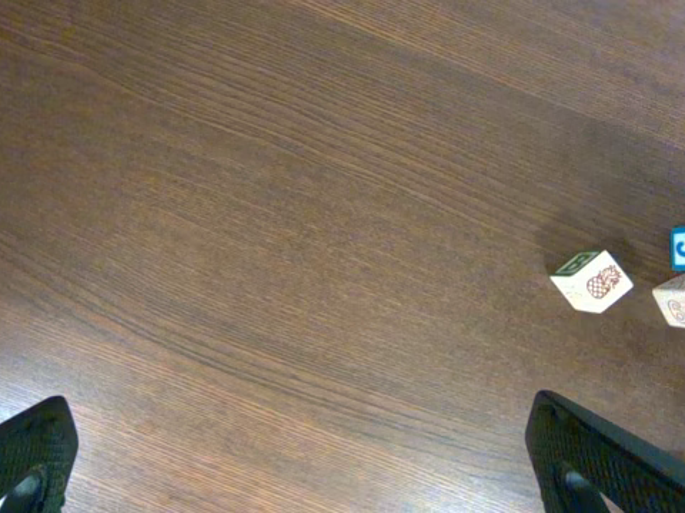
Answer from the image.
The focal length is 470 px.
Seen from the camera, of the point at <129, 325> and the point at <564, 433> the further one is the point at <129, 325>.
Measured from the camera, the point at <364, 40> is 34.3 centimetres away.
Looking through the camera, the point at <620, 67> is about 35.8 centimetres away.
